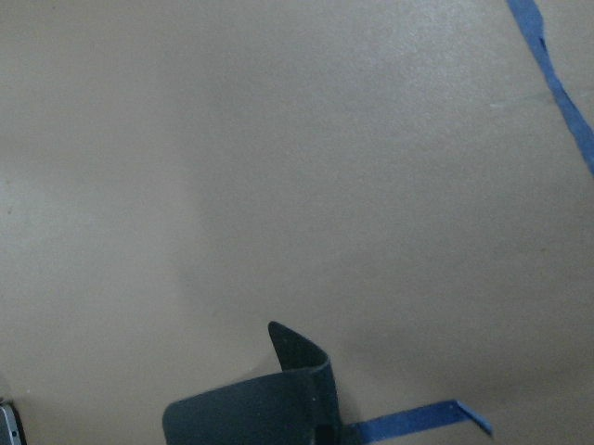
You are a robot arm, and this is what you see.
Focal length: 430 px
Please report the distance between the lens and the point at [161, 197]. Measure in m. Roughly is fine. 0.25 m
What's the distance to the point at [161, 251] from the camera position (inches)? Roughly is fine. 10 in
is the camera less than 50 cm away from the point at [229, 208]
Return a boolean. true
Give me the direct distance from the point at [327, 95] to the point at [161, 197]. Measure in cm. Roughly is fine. 11 cm
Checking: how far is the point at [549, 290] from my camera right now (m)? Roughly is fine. 0.18 m
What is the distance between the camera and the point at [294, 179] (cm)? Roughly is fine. 22 cm
